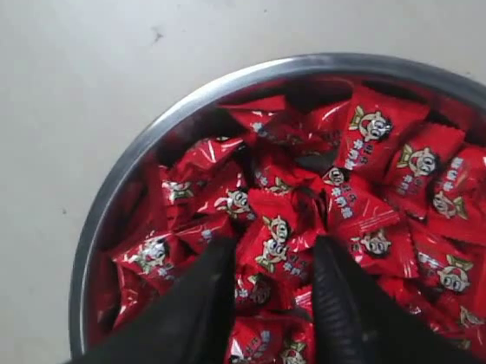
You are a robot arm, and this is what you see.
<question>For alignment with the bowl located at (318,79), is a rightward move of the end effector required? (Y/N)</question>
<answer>Y.</answer>
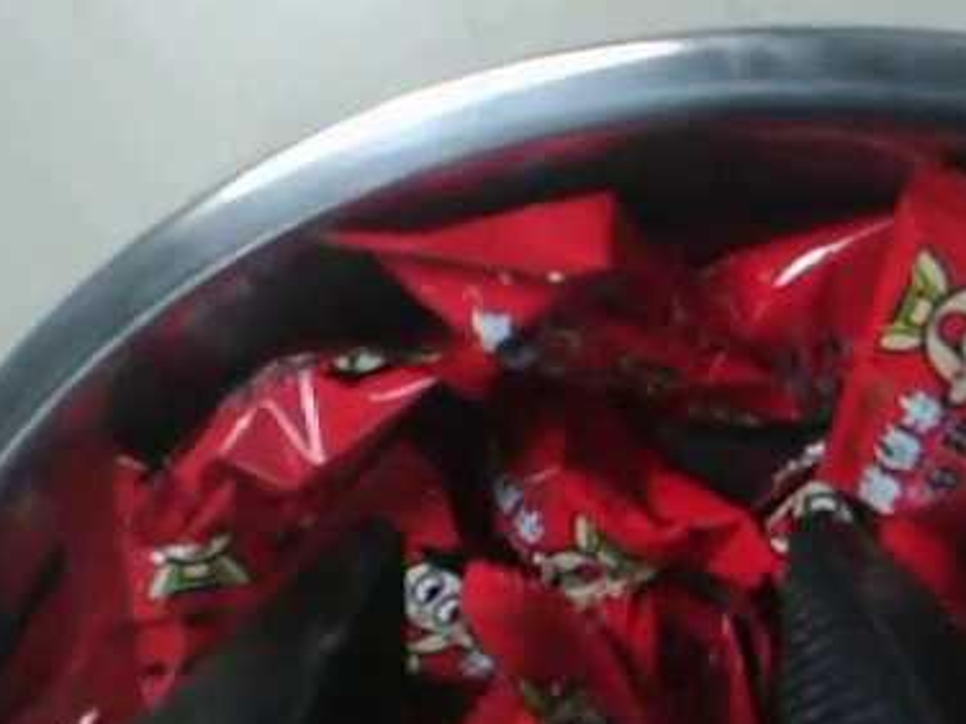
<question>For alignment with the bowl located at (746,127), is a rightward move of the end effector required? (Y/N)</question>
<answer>Y.</answer>
